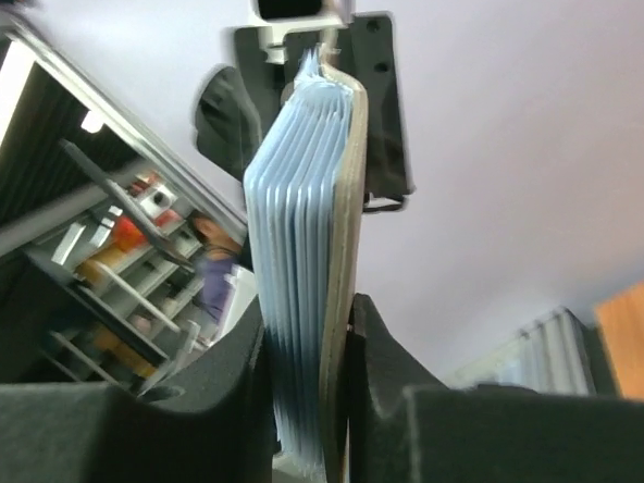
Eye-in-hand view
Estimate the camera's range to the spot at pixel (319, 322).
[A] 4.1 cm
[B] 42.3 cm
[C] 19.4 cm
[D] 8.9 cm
D
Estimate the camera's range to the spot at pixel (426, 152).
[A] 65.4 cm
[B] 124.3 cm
A
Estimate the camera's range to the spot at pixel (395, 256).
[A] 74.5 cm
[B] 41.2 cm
A
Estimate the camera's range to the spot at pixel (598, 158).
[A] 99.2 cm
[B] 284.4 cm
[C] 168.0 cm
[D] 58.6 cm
D
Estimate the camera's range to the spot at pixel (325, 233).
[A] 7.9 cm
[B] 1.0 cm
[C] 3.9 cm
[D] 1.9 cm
A
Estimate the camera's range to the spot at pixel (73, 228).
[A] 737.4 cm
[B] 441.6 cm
B
